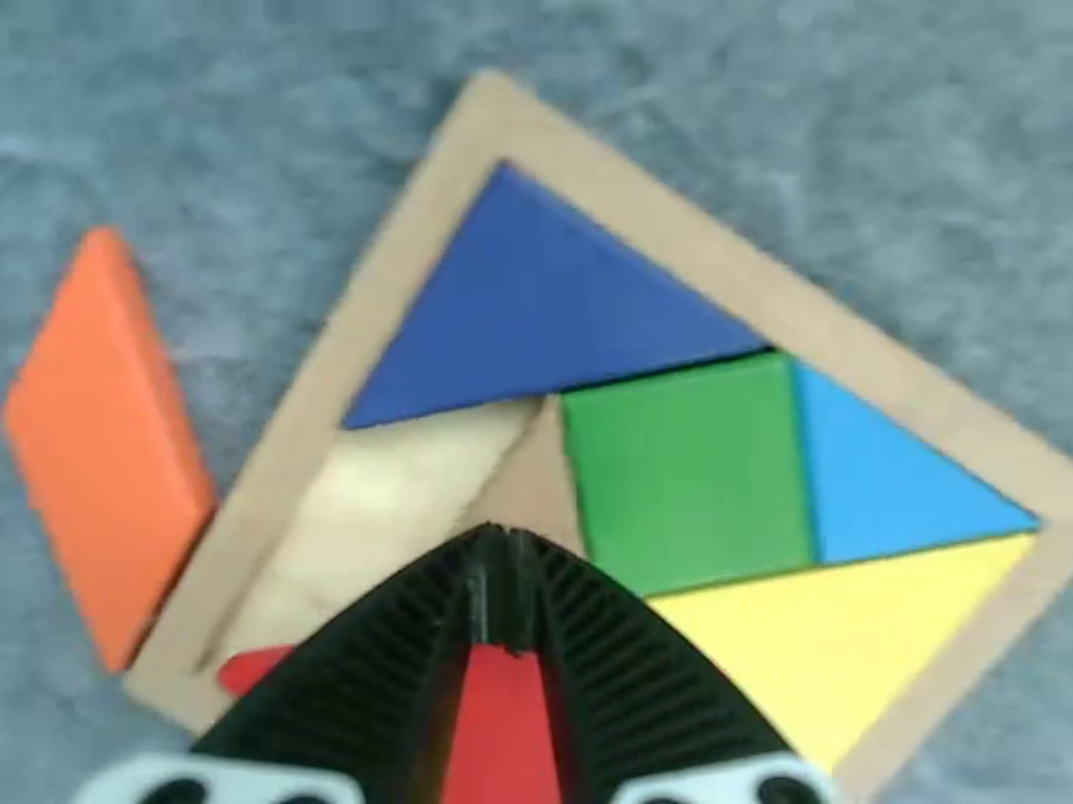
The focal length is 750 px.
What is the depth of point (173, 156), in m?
0.117
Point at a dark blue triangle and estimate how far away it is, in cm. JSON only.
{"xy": [533, 305], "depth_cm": 11.3}
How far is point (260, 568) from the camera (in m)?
0.128
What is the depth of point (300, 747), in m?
0.079
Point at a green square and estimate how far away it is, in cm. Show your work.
Pixel: (688, 461)
Opposite edges: (578, 496), (800, 458)
Size in the image = √((800 - 578)² + (496 - 458)²) = 225 px
Real size ≈ 3.5 cm
Depth = focal length × real size / size in the image = 750 × 3.5 / 225 = 11.7 cm
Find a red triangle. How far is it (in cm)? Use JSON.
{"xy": [500, 762], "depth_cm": 13.2}
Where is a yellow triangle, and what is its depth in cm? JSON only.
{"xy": [822, 645], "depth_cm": 12.5}
